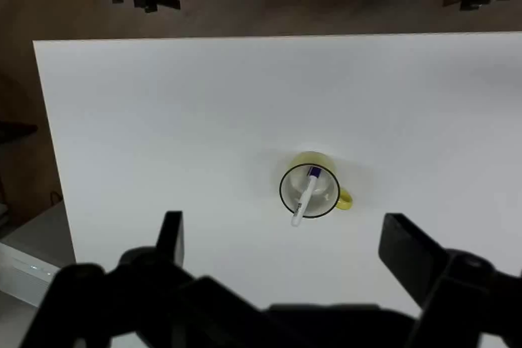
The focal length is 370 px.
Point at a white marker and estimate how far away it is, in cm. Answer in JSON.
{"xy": [314, 171], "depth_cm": 63.3}
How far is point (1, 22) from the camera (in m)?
1.72
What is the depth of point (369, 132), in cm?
62.3
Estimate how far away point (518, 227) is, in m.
0.62
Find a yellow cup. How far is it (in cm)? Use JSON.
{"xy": [330, 196], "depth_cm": 62.1}
